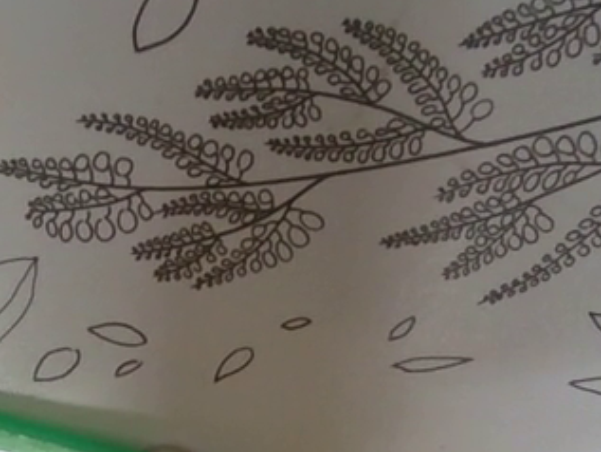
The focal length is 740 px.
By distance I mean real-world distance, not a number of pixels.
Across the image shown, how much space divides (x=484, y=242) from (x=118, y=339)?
4.4 centimetres

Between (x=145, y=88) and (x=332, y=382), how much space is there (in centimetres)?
4.1

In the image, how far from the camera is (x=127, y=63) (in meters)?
0.08

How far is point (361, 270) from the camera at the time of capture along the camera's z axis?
0.284 feet

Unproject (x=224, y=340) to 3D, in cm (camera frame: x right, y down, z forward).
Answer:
(-0.9, 1.4, 8.7)

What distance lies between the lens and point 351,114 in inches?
3.18

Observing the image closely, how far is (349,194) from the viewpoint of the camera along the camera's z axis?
8.4cm

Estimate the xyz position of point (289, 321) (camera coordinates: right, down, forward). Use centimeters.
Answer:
(-0.1, 1.1, 8.7)

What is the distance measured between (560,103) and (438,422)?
0.132ft

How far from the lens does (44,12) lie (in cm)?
7.3

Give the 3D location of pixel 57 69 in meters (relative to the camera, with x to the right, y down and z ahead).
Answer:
(-0.025, -0.016, 0.075)

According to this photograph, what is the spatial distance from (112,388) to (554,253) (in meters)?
0.05

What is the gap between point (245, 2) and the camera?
76 mm

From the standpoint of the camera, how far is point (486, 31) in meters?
0.08

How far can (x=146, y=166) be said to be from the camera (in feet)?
0.26

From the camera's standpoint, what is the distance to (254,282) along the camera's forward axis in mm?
85

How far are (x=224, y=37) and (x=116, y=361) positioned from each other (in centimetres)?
3.9

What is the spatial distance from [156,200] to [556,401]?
56mm
